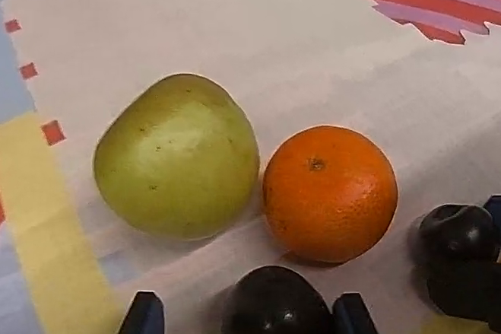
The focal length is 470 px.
Q1. Compared to 9.7 cm, is the green apple located at <178, 161> wider? Format: JSON
A1. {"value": false}

Q2. More than 2 cm wide: is that true of the orange located at <326, 186>? Format: JSON
A2. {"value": true}

